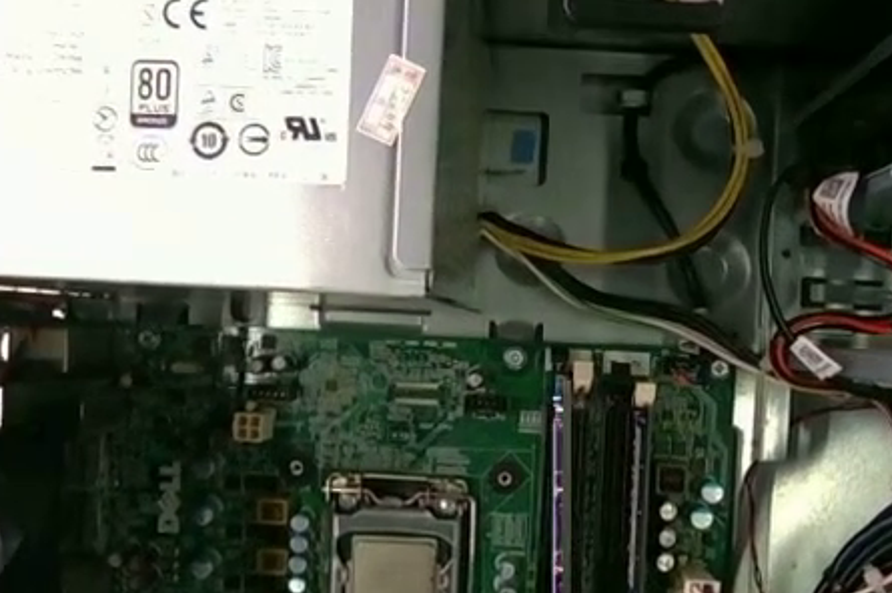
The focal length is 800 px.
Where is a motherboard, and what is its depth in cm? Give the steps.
Pixel: (319, 515)
Endpoints: (101, 556), (726, 556)
Span in the image = 726 - 101 = 625 px
Actual span ≈ 22.4 cm
Depth = focal length · actual span / span in the image = 800 · 22.4 / 625 = 28.7 cm
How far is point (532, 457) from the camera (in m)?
0.283
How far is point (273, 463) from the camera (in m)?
0.285
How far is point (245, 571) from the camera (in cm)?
28.5
